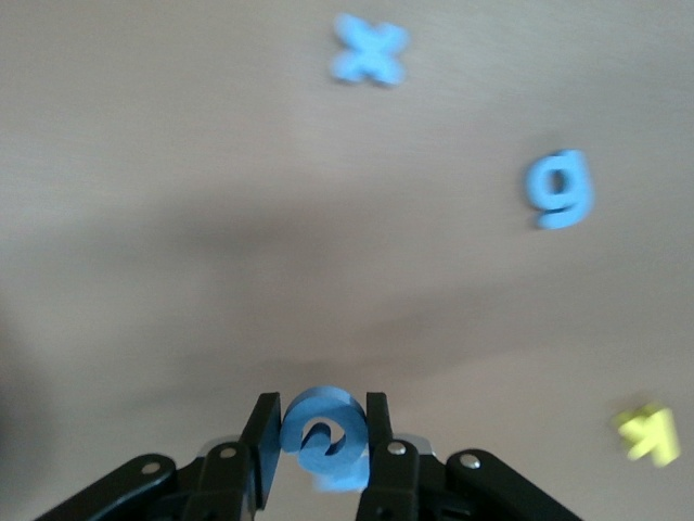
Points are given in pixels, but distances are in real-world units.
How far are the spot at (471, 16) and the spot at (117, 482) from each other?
20.2 cm
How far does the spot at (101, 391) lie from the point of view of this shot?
21.4 cm
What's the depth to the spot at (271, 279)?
20.0 cm
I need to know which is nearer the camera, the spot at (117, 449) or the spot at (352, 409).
The spot at (352, 409)
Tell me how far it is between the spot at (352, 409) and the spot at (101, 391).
14.2 cm
